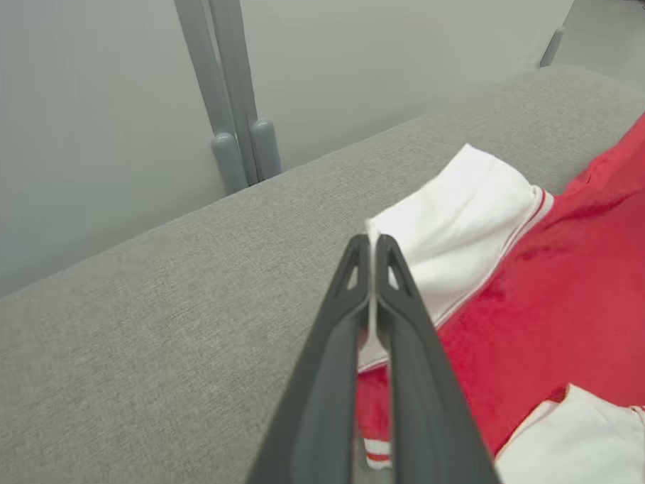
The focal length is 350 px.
Seen from the camera, of point column 121, row 304 and point column 8, row 119 the further one is point column 8, row 119.
Of the two, point column 172, row 69 and the garment at pixel column 577, row 304, the farther is point column 172, row 69.
Comparing point column 406, row 45 and point column 586, row 132, the more distant object is point column 406, row 45.
From the viewpoint of this photo, point column 58, row 37 is 37.8 centimeters away.
In this image, the depth of point column 51, row 136 is roughly 44.6 centimeters.
